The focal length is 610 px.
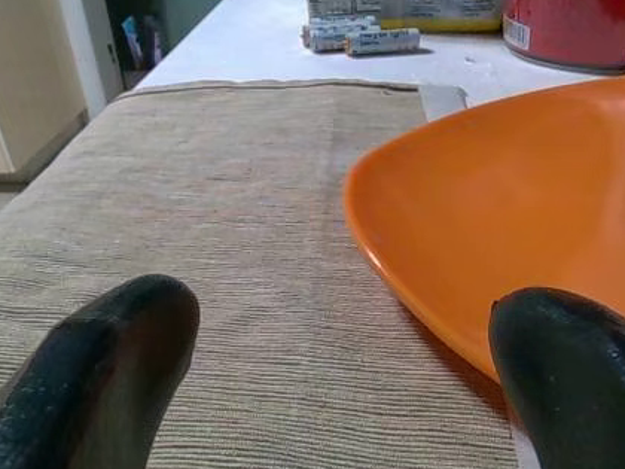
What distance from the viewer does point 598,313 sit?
8.2cm

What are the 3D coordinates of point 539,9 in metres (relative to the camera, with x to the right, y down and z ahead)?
(0.127, -0.126, 0.337)

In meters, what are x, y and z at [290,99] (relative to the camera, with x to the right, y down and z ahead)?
(-0.011, -0.071, 0.314)

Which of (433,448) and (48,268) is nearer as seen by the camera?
(433,448)

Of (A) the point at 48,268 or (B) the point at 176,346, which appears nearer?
(B) the point at 176,346

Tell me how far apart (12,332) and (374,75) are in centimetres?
25.2

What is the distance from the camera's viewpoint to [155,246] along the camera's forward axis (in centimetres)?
19.9

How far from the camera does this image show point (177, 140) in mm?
274

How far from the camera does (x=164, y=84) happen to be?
1.143 feet

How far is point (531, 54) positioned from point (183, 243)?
255 millimetres

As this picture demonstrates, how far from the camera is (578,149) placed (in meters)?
0.241

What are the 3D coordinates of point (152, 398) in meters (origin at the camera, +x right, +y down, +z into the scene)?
(-0.025, 0.026, 0.092)

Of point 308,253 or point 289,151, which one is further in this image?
point 289,151

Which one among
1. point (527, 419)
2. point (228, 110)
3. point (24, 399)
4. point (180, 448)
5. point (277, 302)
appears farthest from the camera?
point (228, 110)

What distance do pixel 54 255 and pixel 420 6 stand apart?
312 millimetres

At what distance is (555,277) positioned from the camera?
17.7cm

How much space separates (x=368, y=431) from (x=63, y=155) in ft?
0.656

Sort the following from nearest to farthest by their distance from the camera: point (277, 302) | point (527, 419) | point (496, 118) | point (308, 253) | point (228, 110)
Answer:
point (527, 419)
point (277, 302)
point (308, 253)
point (496, 118)
point (228, 110)

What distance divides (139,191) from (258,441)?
133mm

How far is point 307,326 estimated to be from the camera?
164 mm

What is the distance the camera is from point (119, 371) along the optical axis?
73 millimetres

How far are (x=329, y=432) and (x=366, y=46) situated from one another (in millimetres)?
297

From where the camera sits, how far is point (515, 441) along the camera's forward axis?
0.131 metres
